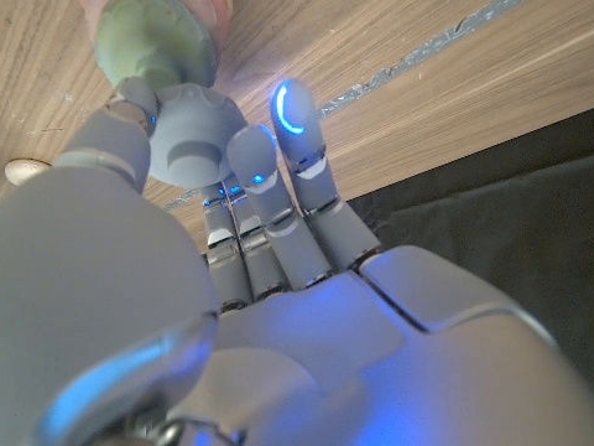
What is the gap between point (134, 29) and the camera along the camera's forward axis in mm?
127

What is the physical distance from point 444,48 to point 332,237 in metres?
0.253

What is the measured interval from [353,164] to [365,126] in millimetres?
83

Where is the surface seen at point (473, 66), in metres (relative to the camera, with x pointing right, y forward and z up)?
(0.171, 0.298, 0.141)

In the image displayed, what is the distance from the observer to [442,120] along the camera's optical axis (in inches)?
14.68

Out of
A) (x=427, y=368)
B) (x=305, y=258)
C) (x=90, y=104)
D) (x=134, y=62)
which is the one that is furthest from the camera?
(x=90, y=104)

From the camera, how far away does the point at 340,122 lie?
338mm

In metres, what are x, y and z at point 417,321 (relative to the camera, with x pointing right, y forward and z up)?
(0.026, 0.065, -0.020)

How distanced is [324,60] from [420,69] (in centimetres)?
10.0

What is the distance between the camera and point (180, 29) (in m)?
0.132

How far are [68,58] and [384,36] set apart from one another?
0.258 meters

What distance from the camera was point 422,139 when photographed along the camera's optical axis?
1.321 feet

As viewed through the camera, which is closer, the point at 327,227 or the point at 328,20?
the point at 327,227

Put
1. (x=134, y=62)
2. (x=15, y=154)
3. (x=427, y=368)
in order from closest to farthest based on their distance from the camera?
(x=427, y=368) < (x=134, y=62) < (x=15, y=154)

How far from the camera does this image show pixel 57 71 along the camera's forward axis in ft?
0.686

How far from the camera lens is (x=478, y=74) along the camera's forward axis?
0.311 metres

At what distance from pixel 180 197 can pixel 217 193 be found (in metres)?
0.317

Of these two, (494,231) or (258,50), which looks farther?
(494,231)

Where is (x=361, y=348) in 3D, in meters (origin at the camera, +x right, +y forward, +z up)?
(0.014, 0.062, -0.025)

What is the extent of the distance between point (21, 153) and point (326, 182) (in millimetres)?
368

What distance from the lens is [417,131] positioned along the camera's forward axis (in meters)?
0.386

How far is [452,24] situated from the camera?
0.251 m
